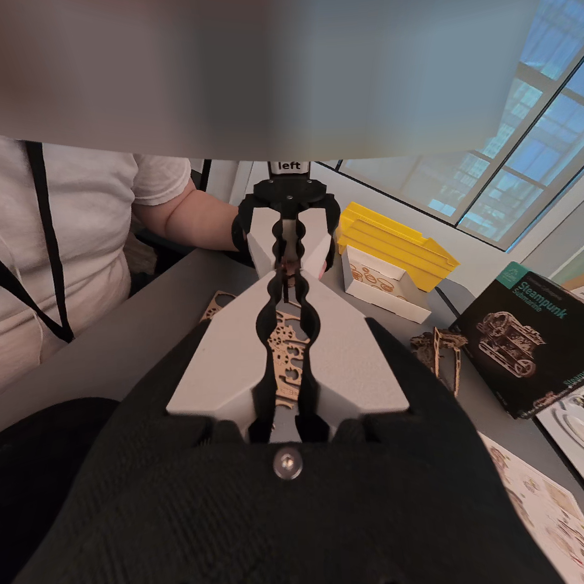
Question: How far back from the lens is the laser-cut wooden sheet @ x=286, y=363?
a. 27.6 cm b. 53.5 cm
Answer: a

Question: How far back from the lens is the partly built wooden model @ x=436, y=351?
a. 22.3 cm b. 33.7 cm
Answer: b

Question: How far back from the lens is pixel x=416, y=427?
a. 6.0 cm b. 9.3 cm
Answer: a

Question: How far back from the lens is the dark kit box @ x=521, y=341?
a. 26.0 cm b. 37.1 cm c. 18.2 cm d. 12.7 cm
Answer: b

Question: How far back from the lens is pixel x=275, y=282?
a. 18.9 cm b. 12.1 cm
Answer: b

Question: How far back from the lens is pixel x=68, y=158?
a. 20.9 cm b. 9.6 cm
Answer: a

